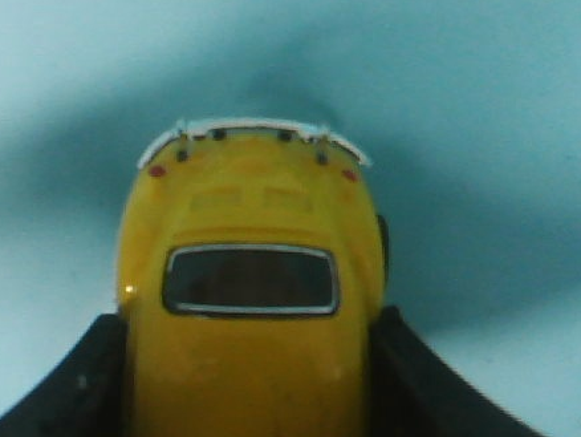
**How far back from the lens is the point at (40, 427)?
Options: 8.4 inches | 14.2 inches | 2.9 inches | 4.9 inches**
2.9 inches

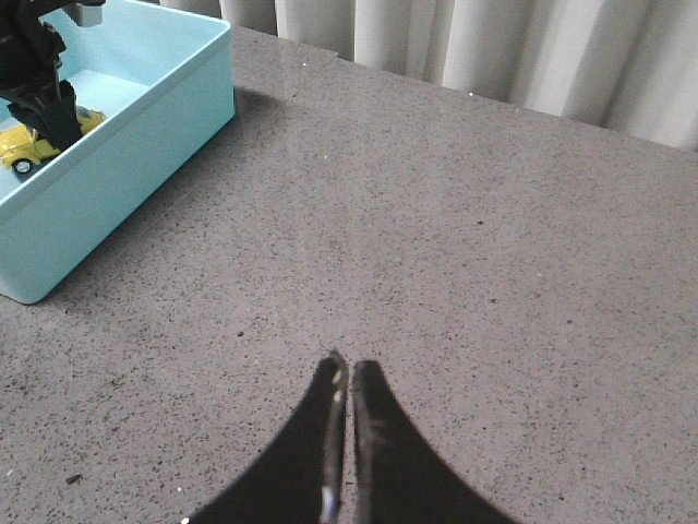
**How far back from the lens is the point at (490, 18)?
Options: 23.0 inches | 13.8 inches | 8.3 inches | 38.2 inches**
23.0 inches

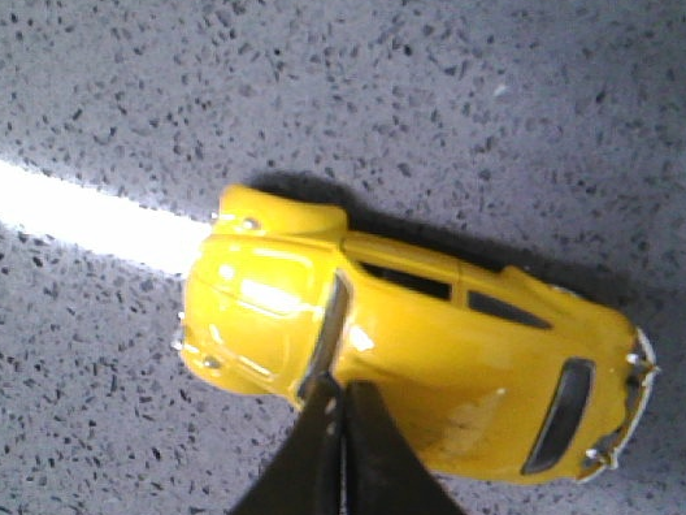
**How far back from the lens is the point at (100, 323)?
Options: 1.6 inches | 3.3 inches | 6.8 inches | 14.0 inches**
6.8 inches

